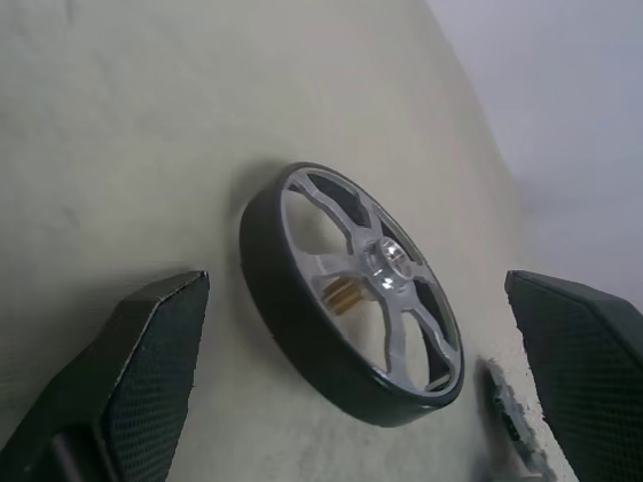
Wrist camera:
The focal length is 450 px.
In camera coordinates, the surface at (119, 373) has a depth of 6.0cm.
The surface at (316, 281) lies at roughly 11.3cm from the camera.
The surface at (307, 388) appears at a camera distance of 12.7cm.
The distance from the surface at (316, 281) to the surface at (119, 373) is 6.0cm.
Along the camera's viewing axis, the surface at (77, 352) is 7.8cm out.
